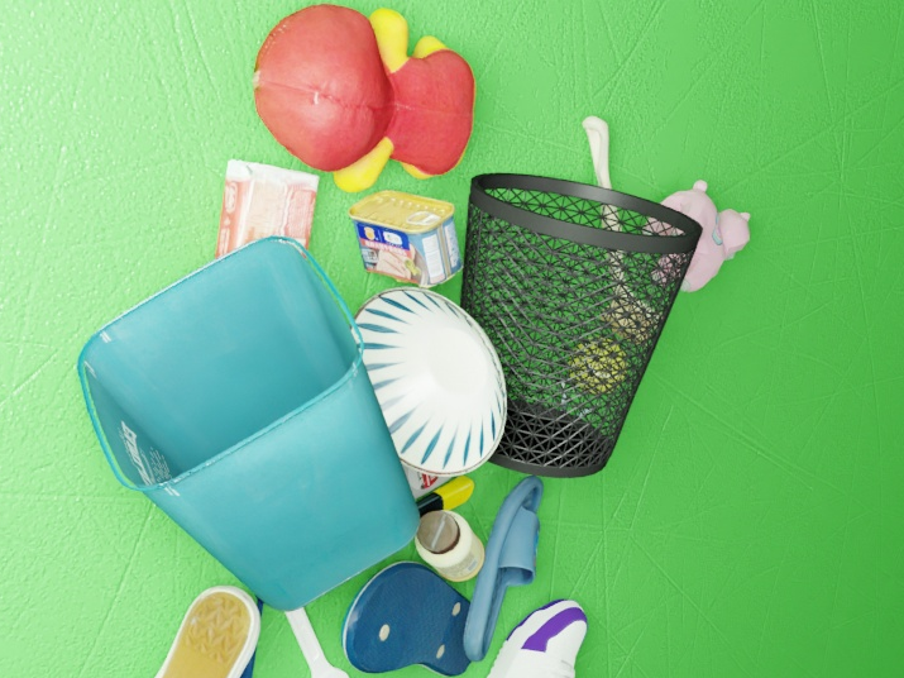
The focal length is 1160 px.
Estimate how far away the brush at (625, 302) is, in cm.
125.3
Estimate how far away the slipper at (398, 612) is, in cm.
120.9
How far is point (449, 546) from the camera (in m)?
1.133
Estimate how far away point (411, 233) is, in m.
0.984
